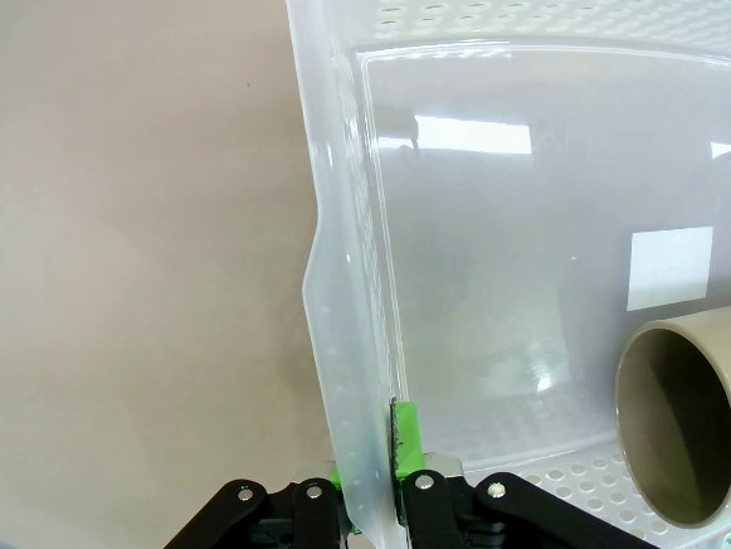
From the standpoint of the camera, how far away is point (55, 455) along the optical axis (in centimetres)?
23.2

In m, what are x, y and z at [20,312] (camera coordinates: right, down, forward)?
(-0.194, 0.020, 0.203)

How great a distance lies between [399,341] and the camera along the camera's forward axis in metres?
0.189

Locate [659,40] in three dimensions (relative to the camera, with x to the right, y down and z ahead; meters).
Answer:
(0.119, -0.096, 0.140)

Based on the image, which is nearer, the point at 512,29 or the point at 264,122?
the point at 512,29

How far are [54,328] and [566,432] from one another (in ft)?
0.900

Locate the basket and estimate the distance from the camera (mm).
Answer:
(340, 234), 94 mm

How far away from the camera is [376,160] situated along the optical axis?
0.166 meters

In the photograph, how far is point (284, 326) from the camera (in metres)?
0.198

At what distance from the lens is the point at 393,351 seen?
7.35 inches

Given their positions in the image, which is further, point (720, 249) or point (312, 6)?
point (720, 249)

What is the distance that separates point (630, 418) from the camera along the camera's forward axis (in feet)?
0.593

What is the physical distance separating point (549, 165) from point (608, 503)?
0.157 meters

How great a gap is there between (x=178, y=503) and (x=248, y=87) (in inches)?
9.18

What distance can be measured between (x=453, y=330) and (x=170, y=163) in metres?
0.140

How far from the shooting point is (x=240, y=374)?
206 millimetres

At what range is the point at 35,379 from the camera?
215 millimetres

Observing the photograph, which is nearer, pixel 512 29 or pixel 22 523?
pixel 512 29
